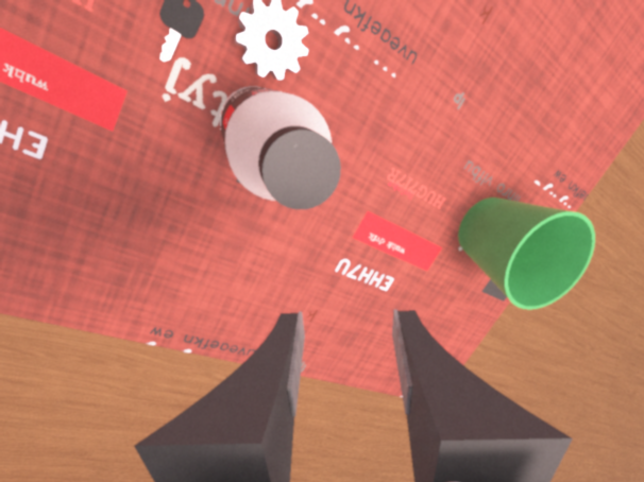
<question>I wonder which is closer to the gripper fingertips, the gear seen at column 281, row 31 or the bottle seen at column 286, row 154.</question>
<answer>the bottle</answer>
<question>State the lateral offset of point column 385, row 319 with respect to the gripper tips. Roughly is fine.</question>
<answer>right by 45 millimeters</answer>
<question>remaining fingertip advance to the key seen at column 180, row 22? Roughly is fine.</question>
<answer>178 millimeters</answer>
